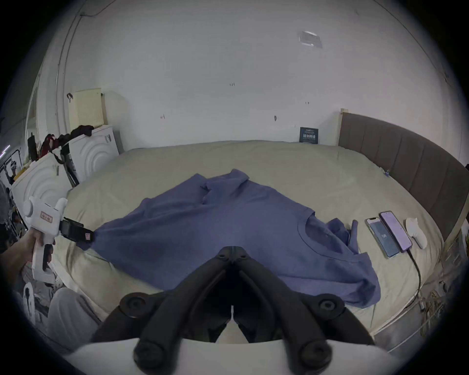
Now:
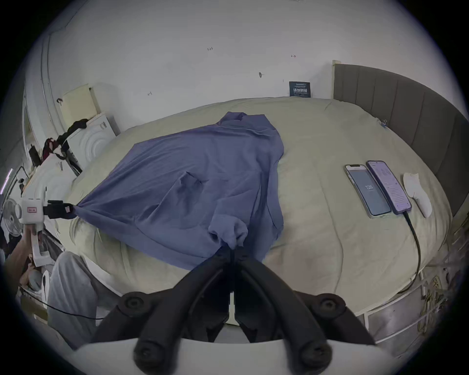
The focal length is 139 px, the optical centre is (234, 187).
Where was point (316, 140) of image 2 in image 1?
[341, 196]
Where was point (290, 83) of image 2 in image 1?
[301, 128]
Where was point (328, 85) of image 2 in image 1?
[333, 131]
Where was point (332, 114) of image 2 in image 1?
[345, 165]
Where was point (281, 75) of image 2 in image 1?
[292, 119]
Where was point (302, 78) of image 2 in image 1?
[312, 124]
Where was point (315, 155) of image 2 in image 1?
[344, 211]
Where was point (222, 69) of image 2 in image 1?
[240, 107]
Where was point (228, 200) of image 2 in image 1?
[298, 260]
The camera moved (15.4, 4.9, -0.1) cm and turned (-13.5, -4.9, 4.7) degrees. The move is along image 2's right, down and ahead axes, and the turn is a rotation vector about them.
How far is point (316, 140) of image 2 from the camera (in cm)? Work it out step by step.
Match in image 1: (341, 196)
Lens distortion: too large to triangulate
Depth by eye ≈ 33.8 cm
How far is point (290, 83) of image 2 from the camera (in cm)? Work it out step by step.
Match in image 1: (301, 128)
Lens distortion: too large to triangulate
Depth by eye ≈ 82.8 cm
